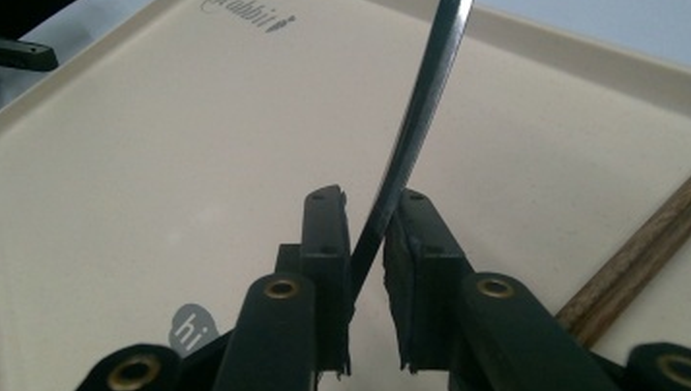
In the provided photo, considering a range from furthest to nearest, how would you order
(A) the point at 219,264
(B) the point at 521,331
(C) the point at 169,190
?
(C) the point at 169,190 > (A) the point at 219,264 > (B) the point at 521,331

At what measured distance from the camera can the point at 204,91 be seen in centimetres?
24.4

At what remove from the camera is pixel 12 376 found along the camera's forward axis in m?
0.17

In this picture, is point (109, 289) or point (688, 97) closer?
point (688, 97)

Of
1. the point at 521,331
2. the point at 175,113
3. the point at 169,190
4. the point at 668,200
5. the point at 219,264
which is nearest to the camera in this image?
the point at 521,331

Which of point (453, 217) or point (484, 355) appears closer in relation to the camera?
point (484, 355)

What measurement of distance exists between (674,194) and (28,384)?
242 mm

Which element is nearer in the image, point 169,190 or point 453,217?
point 453,217

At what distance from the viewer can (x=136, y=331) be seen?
6.40 inches

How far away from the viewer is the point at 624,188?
136 millimetres

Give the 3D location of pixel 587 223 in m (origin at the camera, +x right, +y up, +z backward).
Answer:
(0.075, -0.009, -0.134)

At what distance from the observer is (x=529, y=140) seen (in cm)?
15.7

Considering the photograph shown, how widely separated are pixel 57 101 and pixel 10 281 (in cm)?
15.8

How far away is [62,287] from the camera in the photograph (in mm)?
190

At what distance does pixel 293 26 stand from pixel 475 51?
11.5 cm

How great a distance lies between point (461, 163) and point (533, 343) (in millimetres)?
109

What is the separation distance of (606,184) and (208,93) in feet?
0.66

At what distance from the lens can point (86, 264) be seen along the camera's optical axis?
7.61 inches

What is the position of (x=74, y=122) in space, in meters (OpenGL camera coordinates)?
(-0.183, 0.049, -0.274)

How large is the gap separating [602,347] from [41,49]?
1.247 ft

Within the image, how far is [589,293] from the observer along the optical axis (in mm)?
118

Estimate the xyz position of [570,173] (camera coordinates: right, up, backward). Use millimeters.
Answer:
(76, 8, -145)

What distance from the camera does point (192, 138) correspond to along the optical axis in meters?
0.22
